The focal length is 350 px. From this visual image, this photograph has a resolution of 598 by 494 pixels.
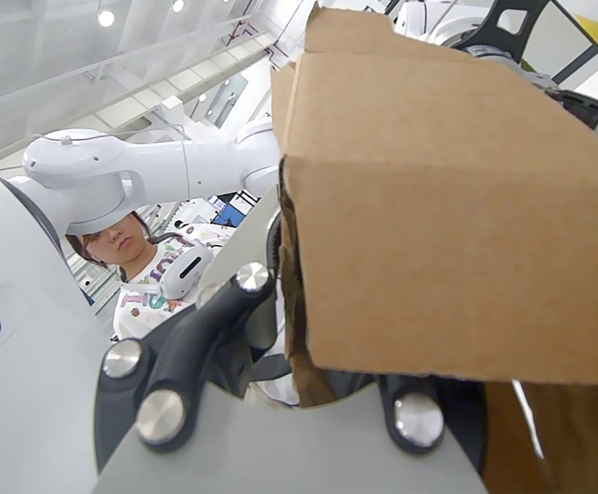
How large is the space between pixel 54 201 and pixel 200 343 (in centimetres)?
44.7

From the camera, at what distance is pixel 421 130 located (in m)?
0.08

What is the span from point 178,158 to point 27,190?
0.18 meters

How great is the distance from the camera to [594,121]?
0.16 metres

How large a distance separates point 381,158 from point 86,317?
0.42m

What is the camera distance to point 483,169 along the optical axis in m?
0.07

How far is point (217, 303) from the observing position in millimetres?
84

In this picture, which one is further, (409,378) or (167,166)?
(167,166)

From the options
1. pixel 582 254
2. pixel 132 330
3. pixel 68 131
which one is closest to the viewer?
pixel 582 254

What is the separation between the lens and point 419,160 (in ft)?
0.23

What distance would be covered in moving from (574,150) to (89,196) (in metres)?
0.52

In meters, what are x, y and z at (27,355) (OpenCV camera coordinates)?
(-0.243, 0.098, 0.322)

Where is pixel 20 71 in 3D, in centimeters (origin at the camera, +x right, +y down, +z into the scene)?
(-345.8, -210.3, 378.8)

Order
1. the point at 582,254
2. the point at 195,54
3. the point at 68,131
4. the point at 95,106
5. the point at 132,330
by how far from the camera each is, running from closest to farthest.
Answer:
1. the point at 582,254
2. the point at 68,131
3. the point at 132,330
4. the point at 95,106
5. the point at 195,54

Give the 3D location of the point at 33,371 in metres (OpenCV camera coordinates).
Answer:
(-0.240, 0.112, 0.327)

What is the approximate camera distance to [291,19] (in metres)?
5.37

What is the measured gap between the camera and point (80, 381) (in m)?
0.37

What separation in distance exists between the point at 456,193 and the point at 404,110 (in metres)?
0.03

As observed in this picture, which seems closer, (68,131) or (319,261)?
(319,261)

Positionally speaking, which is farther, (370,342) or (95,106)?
(95,106)

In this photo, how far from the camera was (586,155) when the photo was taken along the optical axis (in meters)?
0.07

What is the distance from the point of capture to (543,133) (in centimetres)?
7.6

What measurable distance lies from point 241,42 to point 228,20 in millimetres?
475
